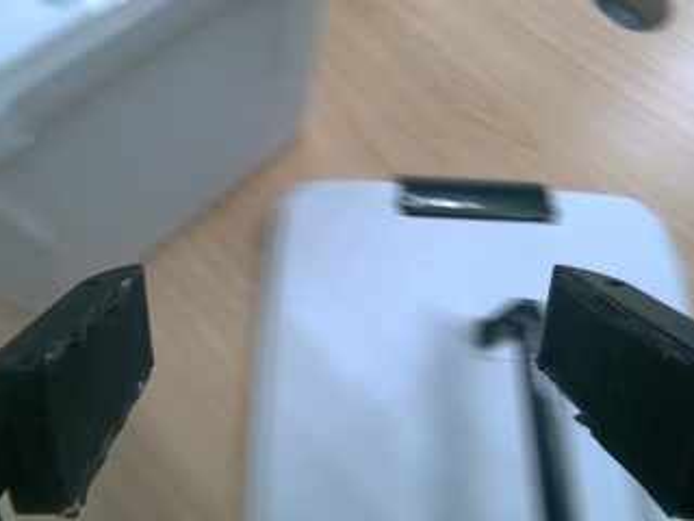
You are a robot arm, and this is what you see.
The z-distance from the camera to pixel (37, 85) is 9.6 cm.
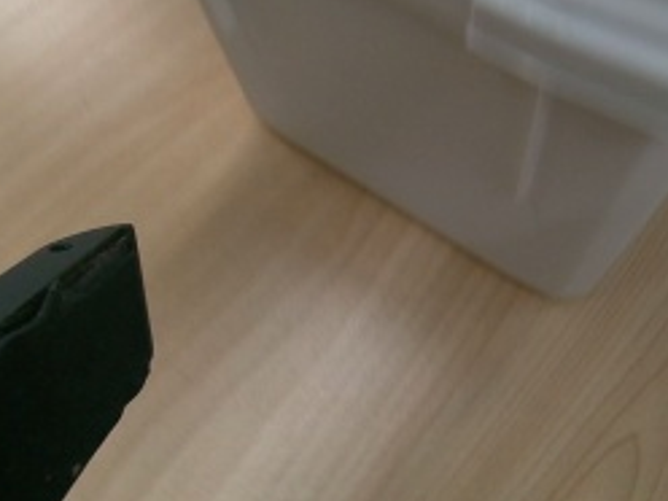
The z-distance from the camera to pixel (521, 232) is 17.4 cm.
